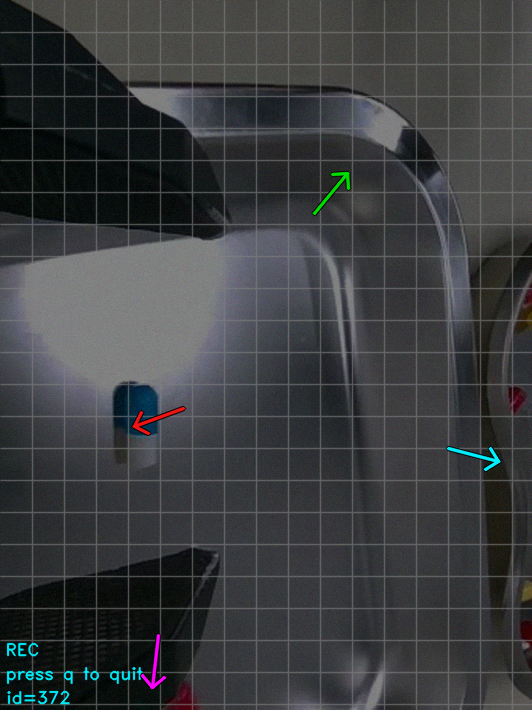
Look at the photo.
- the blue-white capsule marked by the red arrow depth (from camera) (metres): 0.145
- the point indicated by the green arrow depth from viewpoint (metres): 0.160
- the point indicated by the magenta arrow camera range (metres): 0.071
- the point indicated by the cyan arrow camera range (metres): 0.197
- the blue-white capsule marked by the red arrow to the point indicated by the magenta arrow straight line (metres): 0.079
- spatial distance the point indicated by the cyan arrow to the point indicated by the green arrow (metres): 0.104
